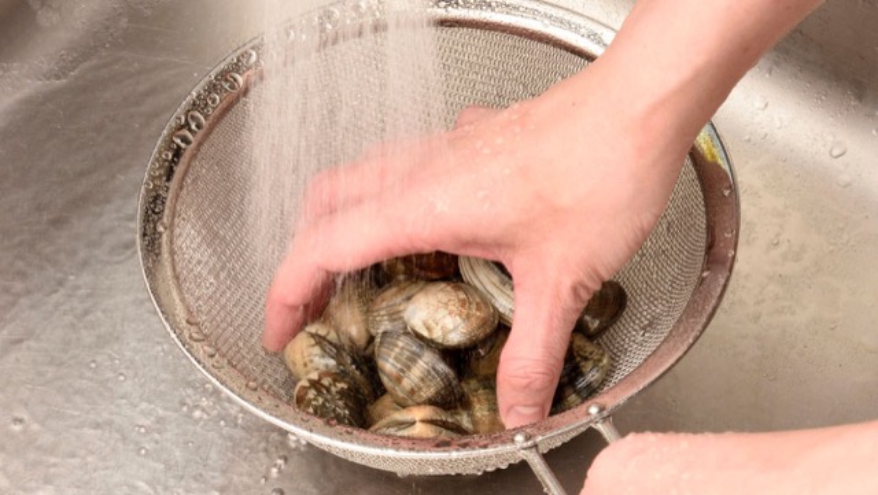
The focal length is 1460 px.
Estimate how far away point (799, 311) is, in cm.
64.3
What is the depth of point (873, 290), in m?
0.649
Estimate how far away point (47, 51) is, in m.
0.736
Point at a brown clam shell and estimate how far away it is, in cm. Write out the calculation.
Position in the image: (421, 424)
Edge pixels: (372, 425), (468, 431)
Size in pixels = √((468 − 372)² + (431 − 425)²) = 96 px
Actual size ≈ 3.5 cm
Distance = focal length × actual size ÷ size in pixels = 1460 × 3.5 ÷ 96 = 53.2 cm
